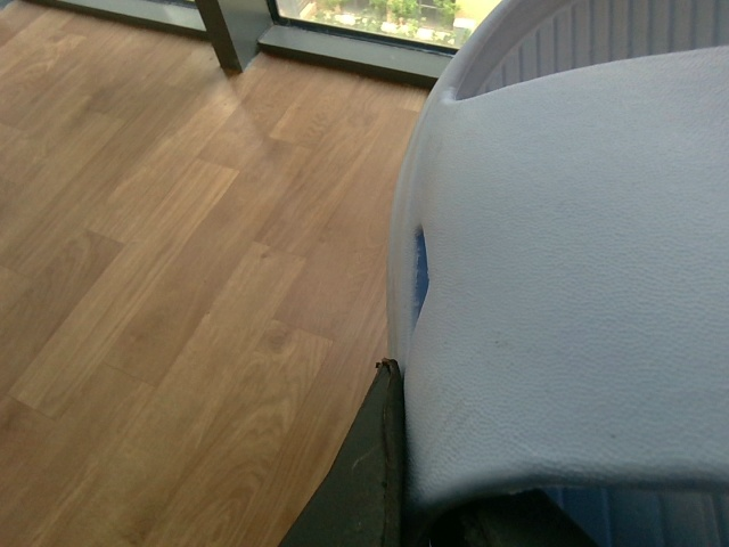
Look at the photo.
Depth estimate for the pale blue foam slide at x=570, y=262, please.
2.5 inches or so.
Please estimate how far the spot at pixel x=591, y=132 lies from the spot at pixel x=639, y=178.
It's about 0.5 inches.
Report the depth value at the spot at pixel x=206, y=448.
24.8 inches.
